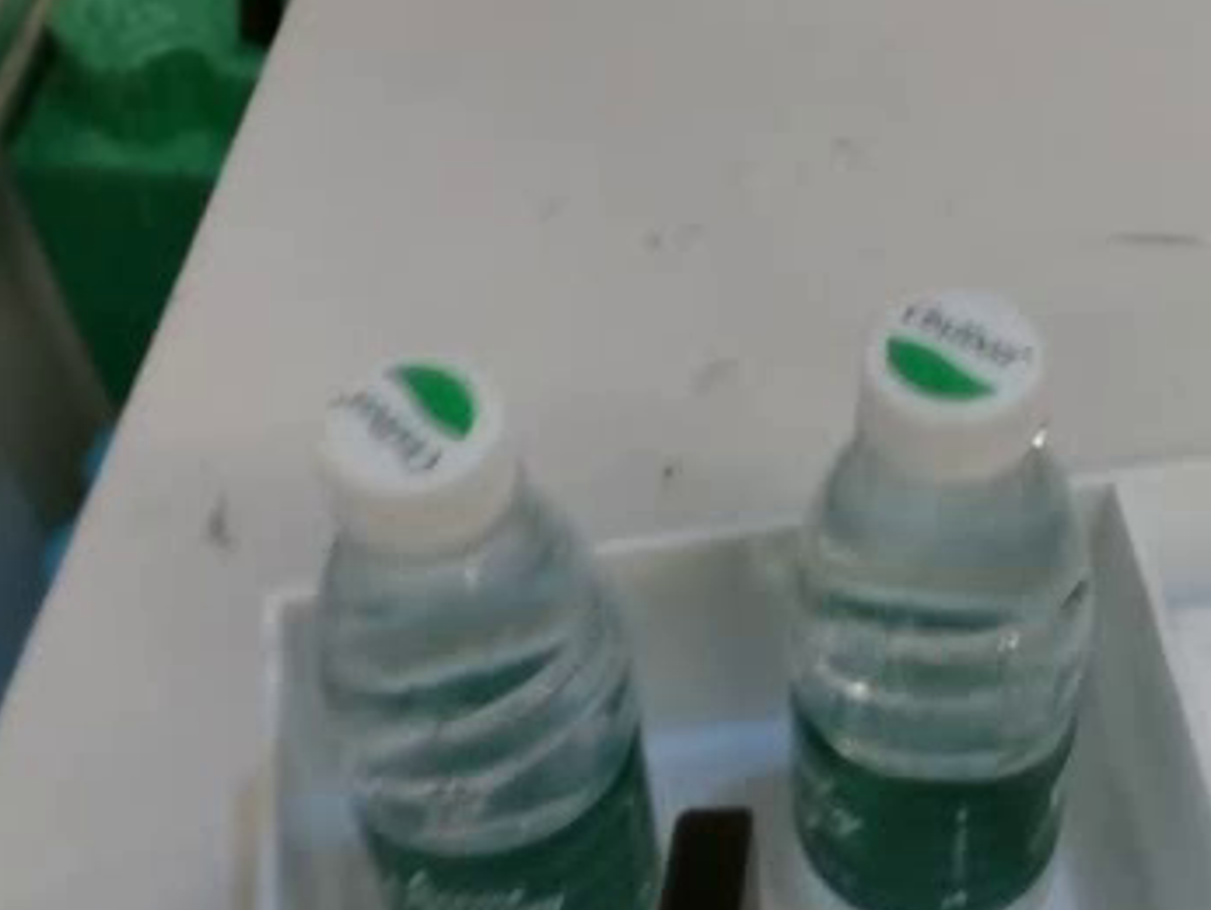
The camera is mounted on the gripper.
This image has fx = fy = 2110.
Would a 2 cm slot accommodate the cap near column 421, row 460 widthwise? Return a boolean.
False
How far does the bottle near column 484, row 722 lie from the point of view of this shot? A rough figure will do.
About 38 cm
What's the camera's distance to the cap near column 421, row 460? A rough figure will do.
About 35 cm
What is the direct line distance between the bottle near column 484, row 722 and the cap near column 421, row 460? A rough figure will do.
About 6 cm
